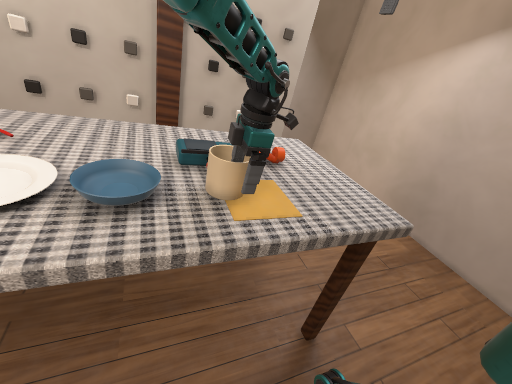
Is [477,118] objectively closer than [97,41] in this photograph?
No

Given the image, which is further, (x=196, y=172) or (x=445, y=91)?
(x=445, y=91)

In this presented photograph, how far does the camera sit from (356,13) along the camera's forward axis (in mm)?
2509

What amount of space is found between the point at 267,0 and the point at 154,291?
1.59 metres

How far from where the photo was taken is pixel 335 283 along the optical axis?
0.89 m

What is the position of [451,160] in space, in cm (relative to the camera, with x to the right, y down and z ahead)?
(148.4, -23.9, 177.8)

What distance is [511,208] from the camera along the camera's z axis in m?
1.49

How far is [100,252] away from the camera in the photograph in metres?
0.39

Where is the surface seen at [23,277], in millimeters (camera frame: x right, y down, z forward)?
(-339, 125, 342)

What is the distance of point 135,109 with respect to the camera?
1.29 meters

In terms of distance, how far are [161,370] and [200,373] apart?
0.467 feet

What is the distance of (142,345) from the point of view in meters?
0.91

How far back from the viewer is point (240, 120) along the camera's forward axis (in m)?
0.47

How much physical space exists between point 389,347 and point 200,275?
3.269 feet

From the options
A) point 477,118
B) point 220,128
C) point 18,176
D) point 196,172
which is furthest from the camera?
point 477,118

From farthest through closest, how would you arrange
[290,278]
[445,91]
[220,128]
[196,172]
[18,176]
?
[445,91]
[220,128]
[290,278]
[196,172]
[18,176]

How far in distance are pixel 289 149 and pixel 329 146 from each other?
2.09 meters

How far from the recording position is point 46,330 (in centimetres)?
88.7

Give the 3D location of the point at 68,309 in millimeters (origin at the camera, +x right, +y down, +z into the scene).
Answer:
(-773, 484, 965)

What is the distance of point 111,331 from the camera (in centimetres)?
93.2

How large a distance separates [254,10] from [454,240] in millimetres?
2073

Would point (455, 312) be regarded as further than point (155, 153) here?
Yes

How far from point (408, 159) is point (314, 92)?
4.445 feet
